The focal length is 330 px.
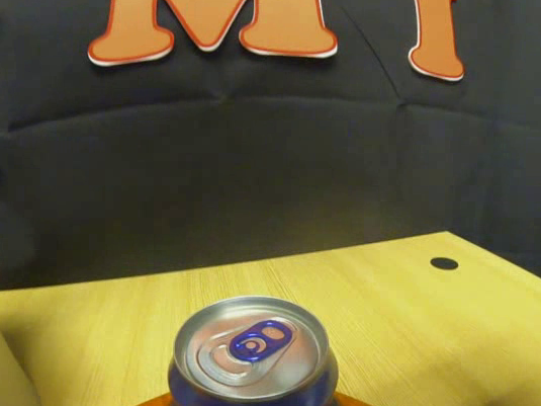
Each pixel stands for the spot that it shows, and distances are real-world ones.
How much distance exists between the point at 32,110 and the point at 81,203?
0.633 ft

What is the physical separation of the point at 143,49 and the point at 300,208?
38.9 cm

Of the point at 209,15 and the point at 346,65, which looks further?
the point at 346,65

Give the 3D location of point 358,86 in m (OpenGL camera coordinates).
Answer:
(0.146, 0.223, -0.497)

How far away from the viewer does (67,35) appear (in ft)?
1.17

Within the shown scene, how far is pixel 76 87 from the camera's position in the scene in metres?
0.39

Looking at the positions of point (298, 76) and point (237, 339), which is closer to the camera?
point (237, 339)

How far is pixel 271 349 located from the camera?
3.97 inches

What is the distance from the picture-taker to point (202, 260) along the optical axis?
560mm

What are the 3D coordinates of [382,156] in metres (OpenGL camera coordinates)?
(0.198, 0.098, -0.548)

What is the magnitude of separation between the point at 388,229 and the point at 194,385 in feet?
1.93

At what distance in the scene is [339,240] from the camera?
60.4 centimetres

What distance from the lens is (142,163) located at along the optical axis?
46.4cm

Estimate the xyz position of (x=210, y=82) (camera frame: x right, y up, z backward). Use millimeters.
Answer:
(-83, 203, -441)

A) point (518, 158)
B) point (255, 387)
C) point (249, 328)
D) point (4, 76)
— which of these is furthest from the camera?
point (518, 158)

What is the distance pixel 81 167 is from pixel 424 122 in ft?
1.91

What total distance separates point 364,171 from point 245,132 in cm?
22.3

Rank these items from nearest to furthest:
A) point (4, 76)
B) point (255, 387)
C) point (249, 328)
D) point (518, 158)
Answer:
point (255, 387) → point (249, 328) → point (4, 76) → point (518, 158)

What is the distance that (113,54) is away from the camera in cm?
38.6

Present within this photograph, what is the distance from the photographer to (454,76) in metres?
0.51

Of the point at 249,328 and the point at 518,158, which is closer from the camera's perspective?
the point at 249,328

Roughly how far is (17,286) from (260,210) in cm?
51.1

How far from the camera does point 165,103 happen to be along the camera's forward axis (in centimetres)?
43.8
